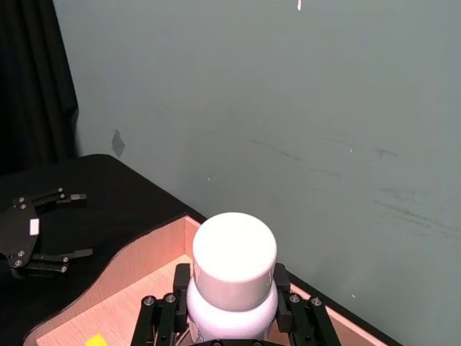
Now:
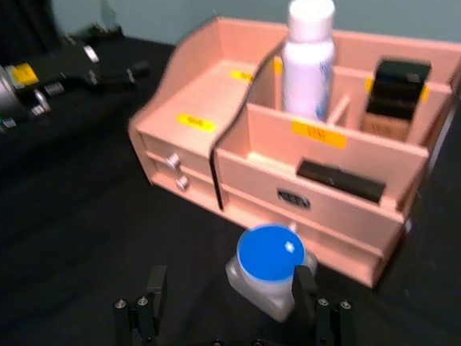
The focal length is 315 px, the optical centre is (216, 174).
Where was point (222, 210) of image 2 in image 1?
out of view
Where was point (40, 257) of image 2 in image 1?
out of view
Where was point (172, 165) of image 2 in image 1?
out of view
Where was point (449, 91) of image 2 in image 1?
out of view
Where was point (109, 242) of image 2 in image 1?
out of view
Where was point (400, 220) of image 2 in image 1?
out of view
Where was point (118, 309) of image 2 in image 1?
on the gripper
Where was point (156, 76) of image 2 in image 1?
[131, 228]
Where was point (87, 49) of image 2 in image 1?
[33, 219]
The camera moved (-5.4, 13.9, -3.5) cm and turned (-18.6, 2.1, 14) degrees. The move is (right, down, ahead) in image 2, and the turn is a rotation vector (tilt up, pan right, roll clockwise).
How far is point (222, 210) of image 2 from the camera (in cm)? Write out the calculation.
Match in image 1: out of view, so can't triangulate
Depth ≈ 34.4 cm
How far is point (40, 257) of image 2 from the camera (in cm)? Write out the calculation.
Match in image 1: out of view, so can't triangulate
Depth ≈ 34.6 cm
